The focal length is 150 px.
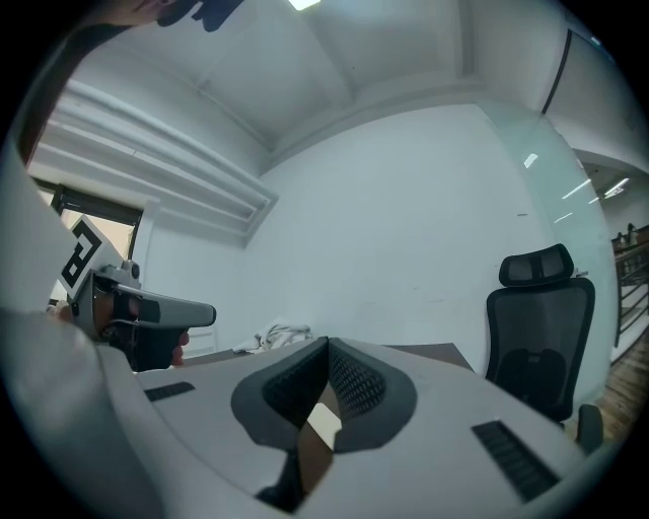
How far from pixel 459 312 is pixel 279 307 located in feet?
4.278

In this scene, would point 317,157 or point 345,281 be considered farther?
point 317,157

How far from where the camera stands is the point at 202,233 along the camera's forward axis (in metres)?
1.287

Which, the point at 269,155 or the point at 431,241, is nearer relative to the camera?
the point at 431,241

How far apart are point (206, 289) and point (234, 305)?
35.1cm

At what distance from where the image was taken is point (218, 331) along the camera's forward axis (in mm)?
1223

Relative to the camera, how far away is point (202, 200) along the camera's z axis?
129.1 centimetres

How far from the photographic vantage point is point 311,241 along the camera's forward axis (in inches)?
48.09

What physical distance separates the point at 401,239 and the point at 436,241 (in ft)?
0.708

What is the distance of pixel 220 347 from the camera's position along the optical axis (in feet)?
3.900

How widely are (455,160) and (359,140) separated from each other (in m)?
0.826

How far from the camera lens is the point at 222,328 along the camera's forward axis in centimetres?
127.2

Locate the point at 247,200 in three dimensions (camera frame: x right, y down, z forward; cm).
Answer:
(-84.7, -66.2, 151.3)

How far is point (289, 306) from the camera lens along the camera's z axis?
1.222m

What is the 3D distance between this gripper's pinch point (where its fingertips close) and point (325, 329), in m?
1.028

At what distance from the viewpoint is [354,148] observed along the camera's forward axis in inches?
46.46

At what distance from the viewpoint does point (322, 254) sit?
114.6cm

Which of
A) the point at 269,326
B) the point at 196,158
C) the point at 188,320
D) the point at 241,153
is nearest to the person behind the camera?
the point at 188,320

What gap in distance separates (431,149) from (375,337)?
1392 millimetres

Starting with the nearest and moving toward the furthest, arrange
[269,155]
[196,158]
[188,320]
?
[188,320]
[196,158]
[269,155]

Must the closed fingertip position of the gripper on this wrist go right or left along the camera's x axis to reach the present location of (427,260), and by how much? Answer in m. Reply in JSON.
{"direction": "right", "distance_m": 0.606}

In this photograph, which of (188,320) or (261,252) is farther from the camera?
(261,252)

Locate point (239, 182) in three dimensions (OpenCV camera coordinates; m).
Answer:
(-0.800, -0.726, 1.238)

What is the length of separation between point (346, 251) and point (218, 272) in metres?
1.289

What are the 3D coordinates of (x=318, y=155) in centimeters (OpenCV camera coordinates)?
(-6.6, -105.9, 137.1)

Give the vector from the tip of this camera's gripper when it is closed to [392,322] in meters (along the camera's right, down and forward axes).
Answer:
(0.411, 0.320, 0.735)

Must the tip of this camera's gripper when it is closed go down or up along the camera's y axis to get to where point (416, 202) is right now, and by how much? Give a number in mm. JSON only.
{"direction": "up", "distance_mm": 435}
